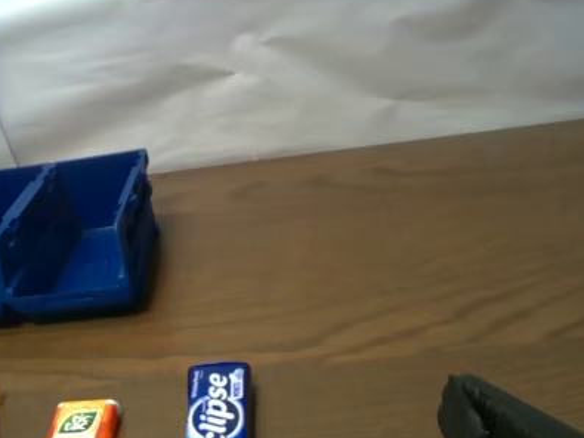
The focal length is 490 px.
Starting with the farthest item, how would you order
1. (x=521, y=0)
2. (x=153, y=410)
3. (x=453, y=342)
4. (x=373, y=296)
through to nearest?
1. (x=521, y=0)
2. (x=373, y=296)
3. (x=453, y=342)
4. (x=153, y=410)

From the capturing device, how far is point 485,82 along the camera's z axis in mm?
609

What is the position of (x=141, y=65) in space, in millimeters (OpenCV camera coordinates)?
(-170, -173, 529)

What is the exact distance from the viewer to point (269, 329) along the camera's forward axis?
1.157 feet

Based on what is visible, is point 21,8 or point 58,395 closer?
point 58,395

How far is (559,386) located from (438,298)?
0.094m

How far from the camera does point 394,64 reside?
1.892 ft

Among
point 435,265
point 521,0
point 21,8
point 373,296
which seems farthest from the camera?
point 521,0

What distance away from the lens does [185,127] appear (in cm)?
57.6

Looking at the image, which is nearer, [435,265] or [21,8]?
[435,265]

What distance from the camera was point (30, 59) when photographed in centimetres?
50.8

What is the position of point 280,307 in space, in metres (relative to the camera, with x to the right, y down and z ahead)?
(-0.010, 0.068, 0.373)

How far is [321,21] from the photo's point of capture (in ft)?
1.762

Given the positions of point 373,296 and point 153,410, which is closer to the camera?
point 153,410

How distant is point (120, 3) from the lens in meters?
0.493

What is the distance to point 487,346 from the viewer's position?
0.332 metres

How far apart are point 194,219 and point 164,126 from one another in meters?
0.143

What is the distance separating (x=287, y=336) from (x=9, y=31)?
0.444 m

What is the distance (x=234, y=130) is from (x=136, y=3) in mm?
178

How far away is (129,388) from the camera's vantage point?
309 millimetres

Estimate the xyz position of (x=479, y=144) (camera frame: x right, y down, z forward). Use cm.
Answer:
(21.9, -8.8, 61.3)

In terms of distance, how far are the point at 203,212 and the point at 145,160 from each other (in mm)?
98

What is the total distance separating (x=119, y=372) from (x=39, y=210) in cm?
16.8
